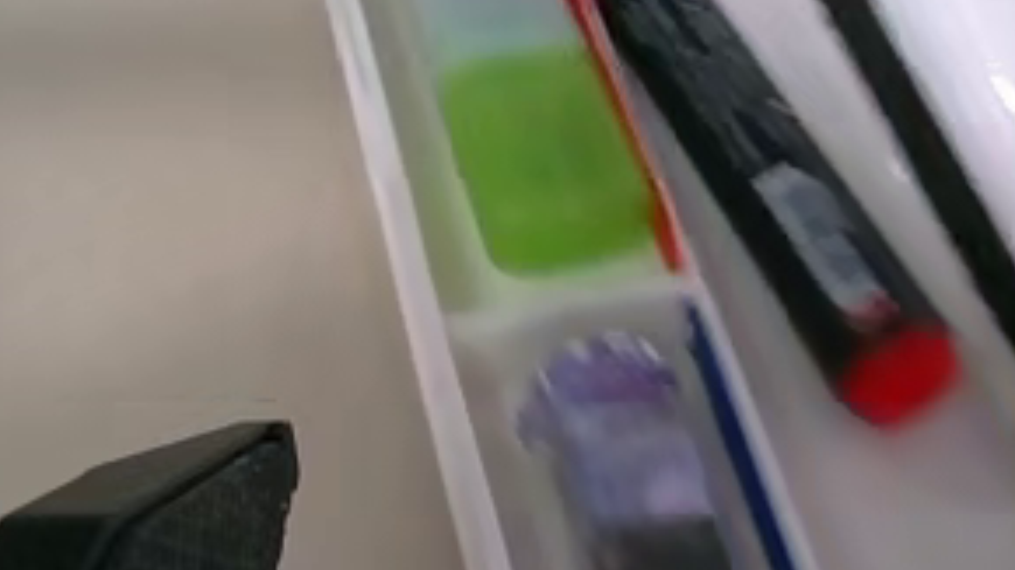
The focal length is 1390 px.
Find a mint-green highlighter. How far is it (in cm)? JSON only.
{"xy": [547, 169], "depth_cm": 22.3}
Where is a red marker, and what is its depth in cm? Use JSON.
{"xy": [859, 309], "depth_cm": 20.3}
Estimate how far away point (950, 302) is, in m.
0.217
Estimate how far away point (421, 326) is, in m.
0.203
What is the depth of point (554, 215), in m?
0.218
